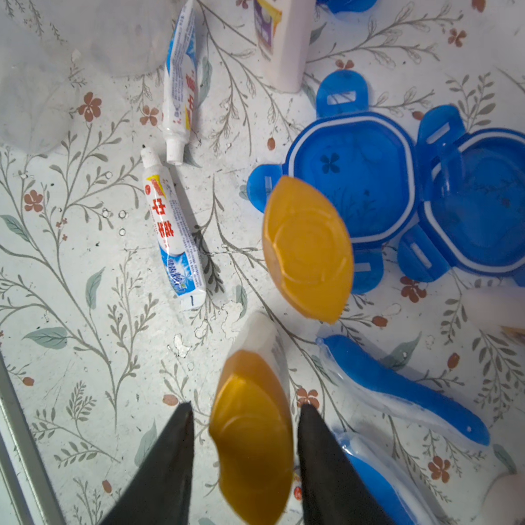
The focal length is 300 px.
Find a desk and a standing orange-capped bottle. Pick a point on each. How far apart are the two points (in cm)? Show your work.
Desk: at (81, 342), depth: about 21.3 cm
Standing orange-capped bottle: at (252, 444), depth: about 8.1 cm
Gap in the image plane: about 12.0 cm
Depth gap = 21.3 - 8.1 = 13.2 cm
Straight-line distance = sqrt(gap in the image plane^2 + depth gap^2) = sqrt(12.0^2 + 13.2^2) = 17.8 cm
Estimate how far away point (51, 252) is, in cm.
21.9
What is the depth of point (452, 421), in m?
0.174
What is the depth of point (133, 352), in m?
0.209
